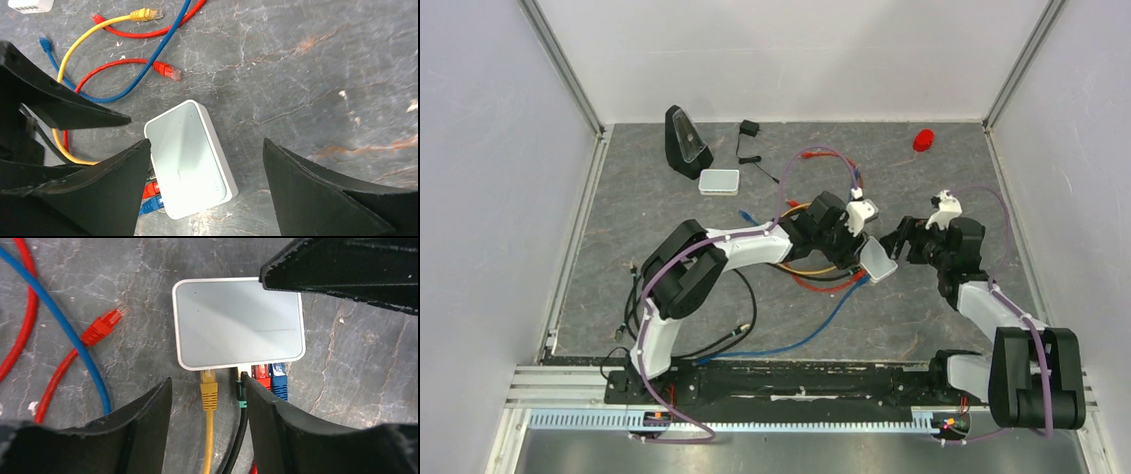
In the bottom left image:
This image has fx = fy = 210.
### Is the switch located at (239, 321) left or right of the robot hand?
Right.

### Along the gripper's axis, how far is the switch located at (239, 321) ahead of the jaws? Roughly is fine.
5 cm.

